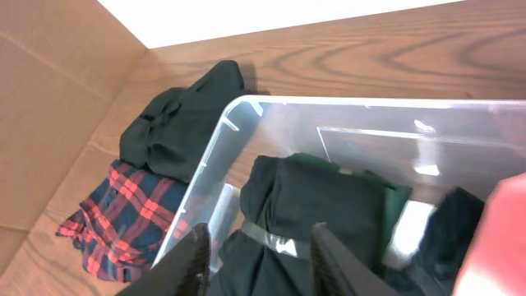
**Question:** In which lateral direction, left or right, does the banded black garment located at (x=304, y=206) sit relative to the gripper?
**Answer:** right

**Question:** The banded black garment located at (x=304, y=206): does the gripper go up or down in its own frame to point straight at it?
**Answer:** down

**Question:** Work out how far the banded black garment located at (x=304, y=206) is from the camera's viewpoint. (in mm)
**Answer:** 241

